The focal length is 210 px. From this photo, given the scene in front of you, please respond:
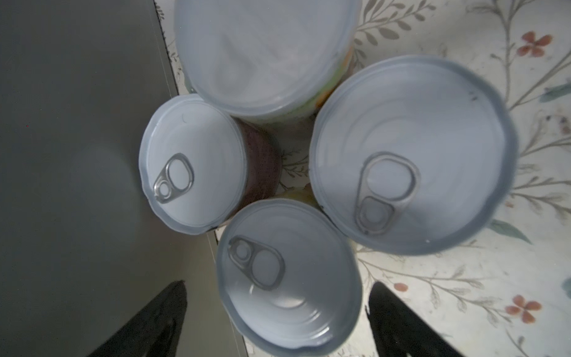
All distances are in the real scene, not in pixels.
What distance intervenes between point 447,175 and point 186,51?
0.117 metres

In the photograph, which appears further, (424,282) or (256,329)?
(424,282)

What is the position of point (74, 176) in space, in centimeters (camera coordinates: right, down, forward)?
(-10.6, -0.1, 10.0)

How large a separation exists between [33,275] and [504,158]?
7.30 inches

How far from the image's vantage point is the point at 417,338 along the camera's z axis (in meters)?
0.070

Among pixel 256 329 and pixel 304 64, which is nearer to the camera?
pixel 304 64

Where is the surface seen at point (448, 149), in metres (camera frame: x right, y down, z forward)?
(0.063, -0.011, 0.083)

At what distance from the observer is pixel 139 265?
0.388 feet

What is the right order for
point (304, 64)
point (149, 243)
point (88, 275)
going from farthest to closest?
point (149, 243)
point (88, 275)
point (304, 64)

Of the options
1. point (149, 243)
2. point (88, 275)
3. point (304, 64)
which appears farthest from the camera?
point (149, 243)

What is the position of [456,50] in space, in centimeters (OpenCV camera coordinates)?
(10.4, -7.3, 13.0)

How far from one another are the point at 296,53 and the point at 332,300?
100 millimetres

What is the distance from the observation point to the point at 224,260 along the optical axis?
0.372 ft

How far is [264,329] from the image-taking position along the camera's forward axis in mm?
108

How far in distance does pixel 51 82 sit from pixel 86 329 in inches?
4.53

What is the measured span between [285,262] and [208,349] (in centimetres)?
10.1

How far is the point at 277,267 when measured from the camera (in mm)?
105

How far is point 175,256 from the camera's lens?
5.55 inches

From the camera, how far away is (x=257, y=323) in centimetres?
10.9

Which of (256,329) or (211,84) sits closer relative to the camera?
(211,84)

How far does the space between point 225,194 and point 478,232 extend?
0.110 metres

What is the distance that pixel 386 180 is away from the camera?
89 mm

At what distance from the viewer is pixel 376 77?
0.087 metres
